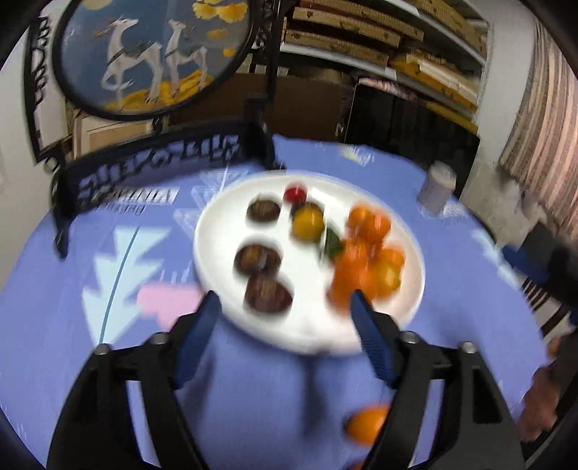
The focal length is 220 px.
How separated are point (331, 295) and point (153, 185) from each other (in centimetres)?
31.8

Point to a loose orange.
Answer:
(367, 423)

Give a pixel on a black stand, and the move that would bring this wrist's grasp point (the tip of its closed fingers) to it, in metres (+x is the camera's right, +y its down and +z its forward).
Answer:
(256, 140), offset (-0.053, -0.205, 0.235)

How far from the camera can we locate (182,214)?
0.274 m

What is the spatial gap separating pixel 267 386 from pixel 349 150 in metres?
0.543

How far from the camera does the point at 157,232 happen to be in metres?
0.244

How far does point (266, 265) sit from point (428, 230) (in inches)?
12.02

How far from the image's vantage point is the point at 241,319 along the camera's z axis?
5.87 inches

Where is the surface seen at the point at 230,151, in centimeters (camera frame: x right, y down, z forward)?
(-9.9, -15.0, 36.6)

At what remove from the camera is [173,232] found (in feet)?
0.817

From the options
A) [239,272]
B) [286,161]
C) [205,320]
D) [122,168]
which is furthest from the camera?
[286,161]

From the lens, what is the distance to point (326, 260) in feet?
0.802

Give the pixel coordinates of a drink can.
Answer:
[435,188]

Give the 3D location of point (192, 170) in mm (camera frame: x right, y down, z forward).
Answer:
(-164, -114, 353)

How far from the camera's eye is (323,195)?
0.322 meters

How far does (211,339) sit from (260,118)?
346mm

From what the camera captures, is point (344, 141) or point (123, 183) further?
point (344, 141)

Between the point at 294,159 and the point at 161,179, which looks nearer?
the point at 161,179

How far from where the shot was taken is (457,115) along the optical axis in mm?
888

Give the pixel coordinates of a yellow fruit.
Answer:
[308, 224]

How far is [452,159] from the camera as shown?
1022mm

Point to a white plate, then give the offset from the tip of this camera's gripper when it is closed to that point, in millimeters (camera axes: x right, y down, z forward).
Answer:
(224,253), offset (-64, -17, 93)
